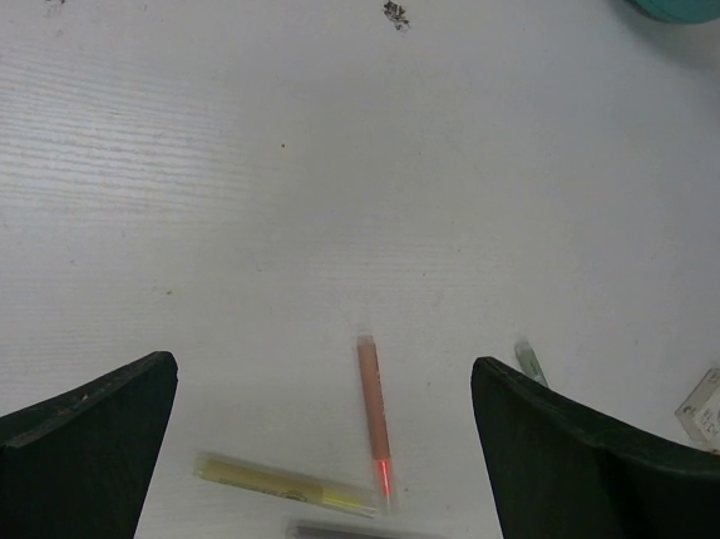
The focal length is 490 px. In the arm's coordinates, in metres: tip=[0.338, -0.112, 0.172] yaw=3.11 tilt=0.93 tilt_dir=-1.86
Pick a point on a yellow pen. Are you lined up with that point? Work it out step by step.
Yellow pen: pixel (216, 469)
Spot straight below the gripper: (247, 336)
Error right in the picture: about -0.017 m
Error up in the picture: about -0.080 m
Picture right, in the arm's axes = (cos(yaw), sin(yaw)) = (cos(3.11), sin(3.11)) = (-1.000, 0.032)
Picture up, in the arm's axes = (-sin(yaw), cos(yaw)) = (-0.032, -1.000)
Move = error right * picture right + error up * picture up = -0.017 * (-1.000, 0.032) + (-0.080) * (-0.032, -1.000) = (0.020, 0.079) m
Target = tip + move = (0.338, -0.112) + (0.020, 0.079) = (0.358, -0.033) m
Length of the move = sqrt(0.020^2 + 0.079^2) = 0.081 m
Lined up (within 0.02 m)? 0.081 >= 0.02, so no
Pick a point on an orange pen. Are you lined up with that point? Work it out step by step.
Orange pen: pixel (366, 351)
Spot straight below the gripper: (247, 336)
Error right in the picture: about 0.076 m
Error up in the picture: about -0.011 m
Picture right, in the arm's axes = (cos(yaw), sin(yaw)) = (cos(3.11), sin(3.11)) = (-1.000, 0.032)
Picture up, in the arm's axes = (-sin(yaw), cos(yaw)) = (-0.032, -1.000)
Move = error right * picture right + error up * picture up = 0.076 * (-1.000, 0.032) + (-0.011) * (-0.032, -1.000) = (-0.076, 0.013) m
Target = tip + move = (0.338, -0.112) + (-0.076, 0.013) = (0.262, -0.099) m
Length of the move = sqrt((-0.076)^2 + 0.013^2) = 0.077 m
Lined up (within 0.02 m)? 0.077 >= 0.02, so no
